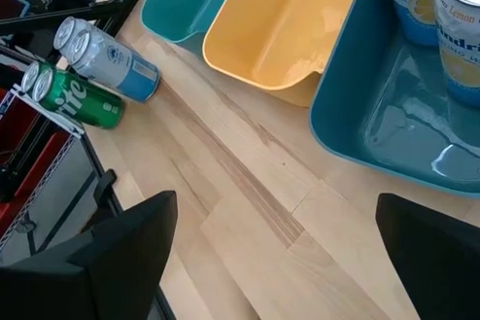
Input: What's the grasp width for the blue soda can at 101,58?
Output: 2.5 in.
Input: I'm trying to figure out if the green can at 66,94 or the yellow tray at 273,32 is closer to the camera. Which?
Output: The yellow tray.
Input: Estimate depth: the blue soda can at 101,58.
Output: 16.6 in.
